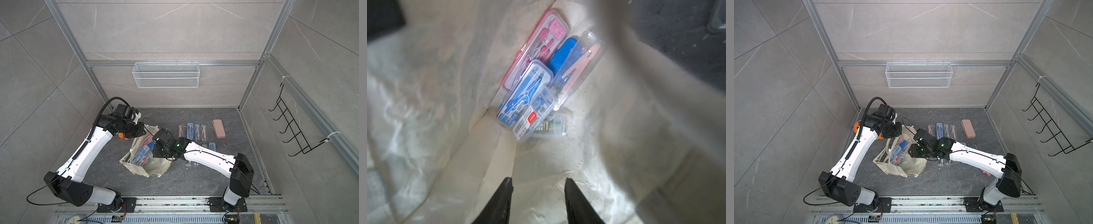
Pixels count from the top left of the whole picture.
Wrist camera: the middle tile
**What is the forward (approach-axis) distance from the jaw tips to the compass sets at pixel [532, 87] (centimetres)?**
16.4

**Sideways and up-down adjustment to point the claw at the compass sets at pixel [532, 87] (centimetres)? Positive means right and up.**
[-1.8, 2.3]

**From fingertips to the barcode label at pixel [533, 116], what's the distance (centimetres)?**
14.9

